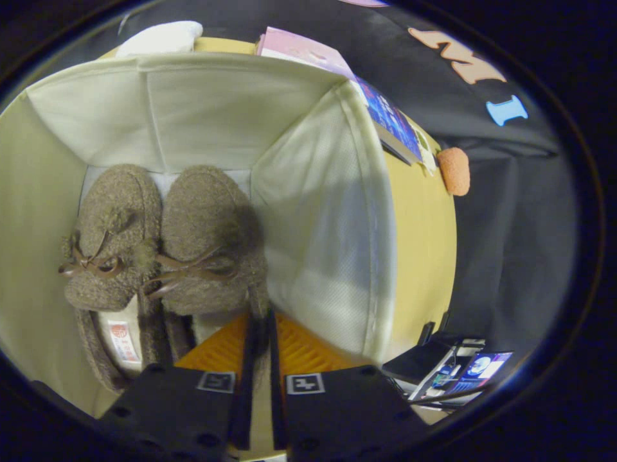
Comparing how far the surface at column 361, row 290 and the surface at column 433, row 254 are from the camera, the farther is the surface at column 433, row 254.
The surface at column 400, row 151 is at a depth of 393 mm.
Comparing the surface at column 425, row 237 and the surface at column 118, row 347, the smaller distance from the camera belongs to the surface at column 118, row 347.
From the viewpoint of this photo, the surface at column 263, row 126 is 127 mm away.
